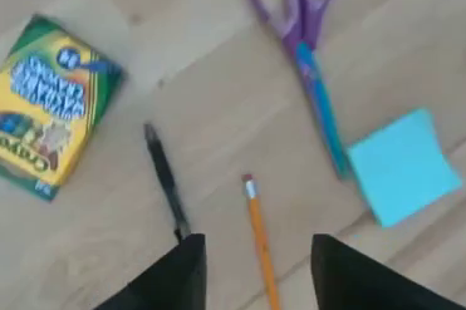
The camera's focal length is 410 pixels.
which way does the yellow-green crayon box at (38,112) need to move to get to the purple-handled scissors? left or right?
right
Looking at the photo, should the gripper move up or down to decrease its distance from the purple-handled scissors?
up
Direction in the image for moving the purple-handled scissors to the yellow-green crayon box at (38,112)? Answer up or down.
down
